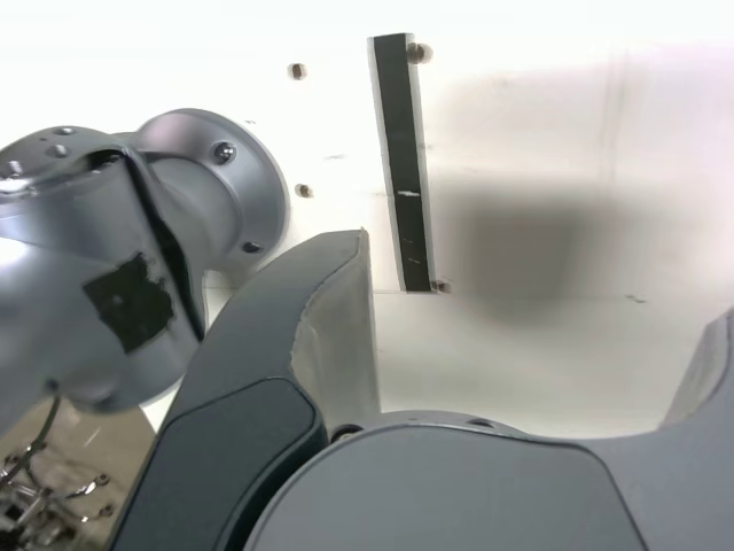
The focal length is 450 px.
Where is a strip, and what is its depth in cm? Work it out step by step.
Pixel: (400, 161)
Edges: (394, 33), (418, 292)
Size in pixels = √((418 - 394)² + (292 - 33)²) = 260 px
Actual size ≈ 14.8 cm
Depth = focal length × actual size / size in pixels = 450 × 14.8 / 260 = 25.6 cm
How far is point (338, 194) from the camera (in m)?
0.27
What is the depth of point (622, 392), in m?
0.30
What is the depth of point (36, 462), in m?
2.26
